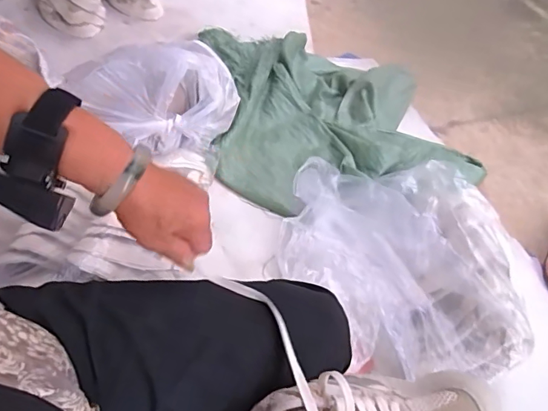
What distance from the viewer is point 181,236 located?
1.264 ft

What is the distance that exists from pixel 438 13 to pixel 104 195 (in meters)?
1.54

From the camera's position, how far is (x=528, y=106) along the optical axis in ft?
4.31

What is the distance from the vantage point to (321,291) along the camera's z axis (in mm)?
450

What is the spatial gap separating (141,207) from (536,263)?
2.937 ft

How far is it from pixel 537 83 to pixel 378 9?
0.54 metres

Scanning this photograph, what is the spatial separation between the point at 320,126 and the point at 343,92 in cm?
14.9

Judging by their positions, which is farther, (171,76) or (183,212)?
(171,76)

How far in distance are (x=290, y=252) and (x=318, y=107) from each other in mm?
559

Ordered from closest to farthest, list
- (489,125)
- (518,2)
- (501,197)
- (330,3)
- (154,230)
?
(154,230), (501,197), (489,125), (330,3), (518,2)

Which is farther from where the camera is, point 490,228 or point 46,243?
point 490,228

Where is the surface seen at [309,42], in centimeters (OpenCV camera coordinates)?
(10.4, -48.3, 136.3)

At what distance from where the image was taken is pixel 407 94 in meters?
1.19

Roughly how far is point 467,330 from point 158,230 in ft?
1.84

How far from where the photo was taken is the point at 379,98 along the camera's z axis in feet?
3.85

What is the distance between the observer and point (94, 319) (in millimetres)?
357

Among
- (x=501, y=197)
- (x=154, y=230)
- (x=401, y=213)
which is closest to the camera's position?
(x=154, y=230)

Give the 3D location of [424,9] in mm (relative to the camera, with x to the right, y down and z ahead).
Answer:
(504, -659, 1548)

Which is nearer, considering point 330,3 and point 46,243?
point 46,243

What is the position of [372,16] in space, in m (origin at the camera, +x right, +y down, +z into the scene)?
(0.315, -0.608, 1.482)

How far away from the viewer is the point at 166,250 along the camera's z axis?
38.7cm

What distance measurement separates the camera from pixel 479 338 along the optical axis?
28.22 inches

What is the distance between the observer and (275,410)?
37.2cm
